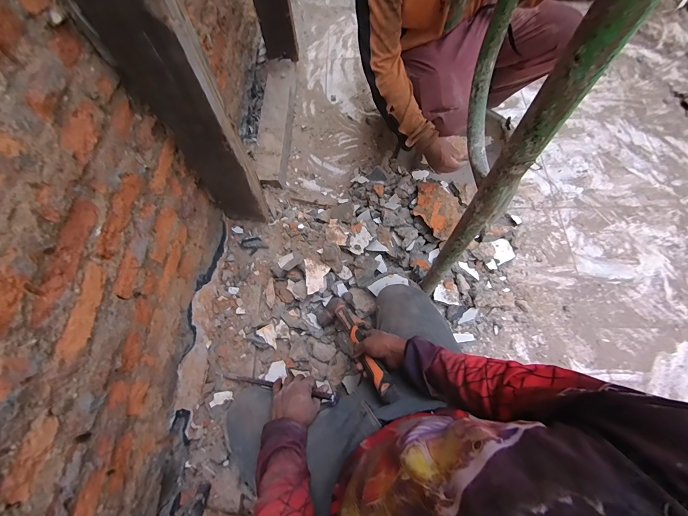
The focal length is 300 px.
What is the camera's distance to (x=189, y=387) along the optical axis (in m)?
0.70

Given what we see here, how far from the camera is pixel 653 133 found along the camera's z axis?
1.10 meters

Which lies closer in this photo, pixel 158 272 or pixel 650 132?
pixel 158 272

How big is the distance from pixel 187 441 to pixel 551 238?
115.6 centimetres

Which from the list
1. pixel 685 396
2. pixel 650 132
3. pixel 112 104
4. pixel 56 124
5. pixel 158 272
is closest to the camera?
pixel 56 124

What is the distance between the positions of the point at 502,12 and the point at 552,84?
18.7 cm

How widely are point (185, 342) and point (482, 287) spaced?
797mm

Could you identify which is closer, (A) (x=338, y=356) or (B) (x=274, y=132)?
(A) (x=338, y=356)

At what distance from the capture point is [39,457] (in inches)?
15.66

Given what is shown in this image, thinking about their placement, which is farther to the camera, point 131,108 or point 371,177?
point 371,177

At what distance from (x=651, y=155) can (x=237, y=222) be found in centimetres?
142.6

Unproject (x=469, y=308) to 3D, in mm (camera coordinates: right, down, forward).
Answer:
(359, 145, 862)

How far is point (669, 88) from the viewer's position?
3.830 feet

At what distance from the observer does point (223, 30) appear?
36.54 inches

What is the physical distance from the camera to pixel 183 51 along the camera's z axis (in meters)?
0.47

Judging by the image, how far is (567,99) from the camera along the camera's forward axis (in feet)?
0.97

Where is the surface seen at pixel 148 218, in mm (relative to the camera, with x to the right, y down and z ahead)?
(-393, -79, 609)

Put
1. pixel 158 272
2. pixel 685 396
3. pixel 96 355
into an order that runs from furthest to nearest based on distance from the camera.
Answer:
pixel 685 396, pixel 158 272, pixel 96 355

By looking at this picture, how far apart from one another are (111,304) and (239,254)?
416 millimetres

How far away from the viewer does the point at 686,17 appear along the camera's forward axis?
1.31 m

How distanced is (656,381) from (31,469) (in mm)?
1273

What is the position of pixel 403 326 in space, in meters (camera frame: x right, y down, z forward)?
(0.128, 0.147, 0.650)

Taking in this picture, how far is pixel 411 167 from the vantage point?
43.04 inches
